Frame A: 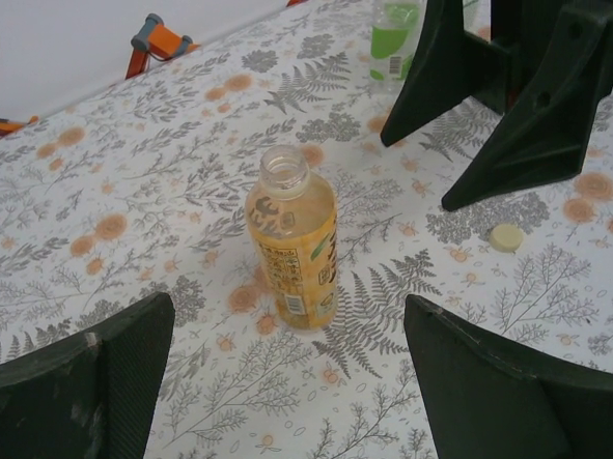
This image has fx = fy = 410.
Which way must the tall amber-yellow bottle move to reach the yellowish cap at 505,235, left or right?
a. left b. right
b
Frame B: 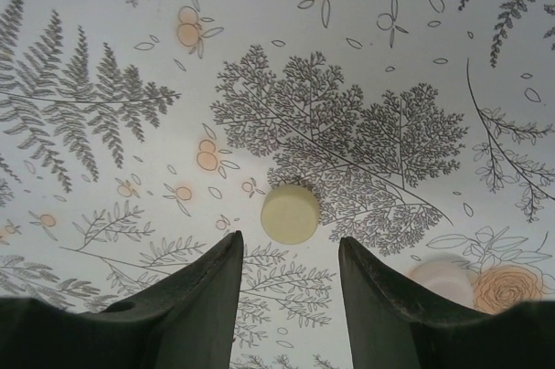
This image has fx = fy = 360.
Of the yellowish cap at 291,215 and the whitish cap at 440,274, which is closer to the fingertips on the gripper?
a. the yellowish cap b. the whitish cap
a
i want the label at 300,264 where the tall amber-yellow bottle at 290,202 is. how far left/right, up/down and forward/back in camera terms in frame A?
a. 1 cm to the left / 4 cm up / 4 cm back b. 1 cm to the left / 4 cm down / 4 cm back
a
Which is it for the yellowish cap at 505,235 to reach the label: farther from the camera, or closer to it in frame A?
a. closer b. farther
a
